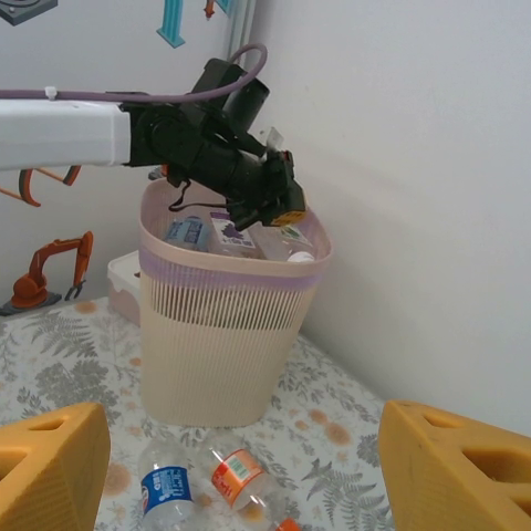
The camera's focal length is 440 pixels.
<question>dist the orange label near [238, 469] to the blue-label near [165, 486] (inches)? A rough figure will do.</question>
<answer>About 4 inches.</answer>
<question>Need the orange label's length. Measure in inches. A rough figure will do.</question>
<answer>About 2 inches.</answer>
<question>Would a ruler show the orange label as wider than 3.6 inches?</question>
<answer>No.</answer>
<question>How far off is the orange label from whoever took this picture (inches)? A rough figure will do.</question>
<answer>About 21 inches.</answer>
